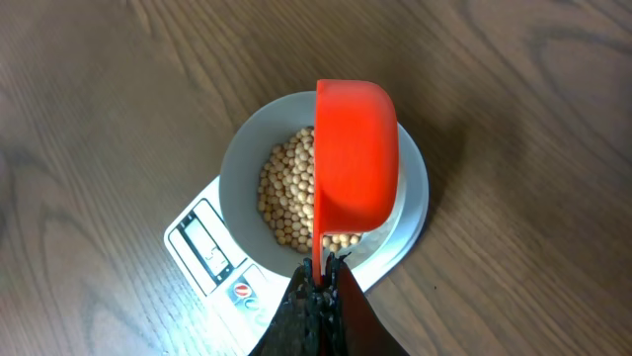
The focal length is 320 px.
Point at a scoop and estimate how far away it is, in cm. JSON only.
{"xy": [356, 151], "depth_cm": 10.6}
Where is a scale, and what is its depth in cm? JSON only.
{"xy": [240, 290], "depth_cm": 26.3}
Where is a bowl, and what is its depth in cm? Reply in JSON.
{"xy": [286, 115], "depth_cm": 22.4}
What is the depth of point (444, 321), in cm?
24.3
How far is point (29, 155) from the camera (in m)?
0.363
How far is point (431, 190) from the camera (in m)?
0.261
